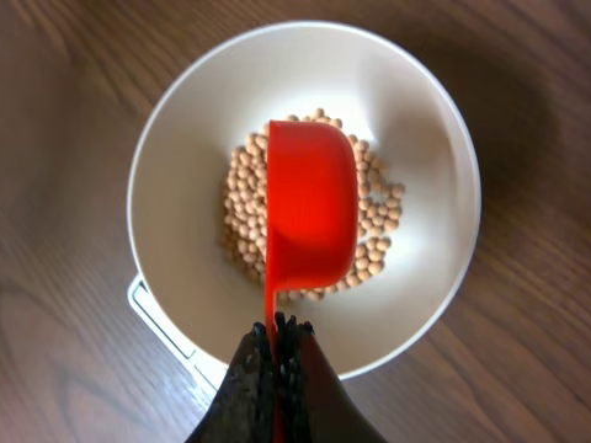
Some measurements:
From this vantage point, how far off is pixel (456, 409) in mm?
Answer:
256 mm
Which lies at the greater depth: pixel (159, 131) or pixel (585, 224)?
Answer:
pixel (585, 224)
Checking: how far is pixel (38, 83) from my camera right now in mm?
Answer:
357 mm
